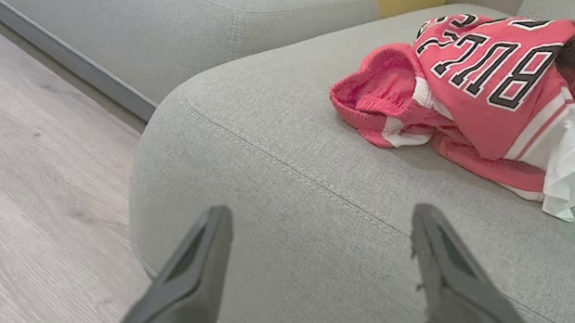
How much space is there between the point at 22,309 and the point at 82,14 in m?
0.567

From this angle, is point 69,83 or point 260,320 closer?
point 260,320

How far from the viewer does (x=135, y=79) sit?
2.866ft

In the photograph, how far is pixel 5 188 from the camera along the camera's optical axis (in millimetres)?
764

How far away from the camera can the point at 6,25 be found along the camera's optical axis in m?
1.201

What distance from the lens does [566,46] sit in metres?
0.349

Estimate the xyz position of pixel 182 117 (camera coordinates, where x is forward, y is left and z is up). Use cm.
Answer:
(47.3, 10.5, 4.5)

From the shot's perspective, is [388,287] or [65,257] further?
[65,257]

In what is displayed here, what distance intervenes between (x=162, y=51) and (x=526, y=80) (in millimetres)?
628

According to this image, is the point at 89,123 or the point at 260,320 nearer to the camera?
the point at 260,320

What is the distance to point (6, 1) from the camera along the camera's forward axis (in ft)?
3.514

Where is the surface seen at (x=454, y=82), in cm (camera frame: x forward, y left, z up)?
(36.1, -13.6, 6.5)

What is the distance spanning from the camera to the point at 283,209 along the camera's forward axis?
406 mm

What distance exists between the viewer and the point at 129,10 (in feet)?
2.705

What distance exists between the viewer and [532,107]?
0.344m

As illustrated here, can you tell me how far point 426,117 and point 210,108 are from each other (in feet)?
0.698

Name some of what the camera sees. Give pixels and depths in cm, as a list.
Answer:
- clothing (485, 91): 35.0 cm

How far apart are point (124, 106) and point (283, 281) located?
0.666m
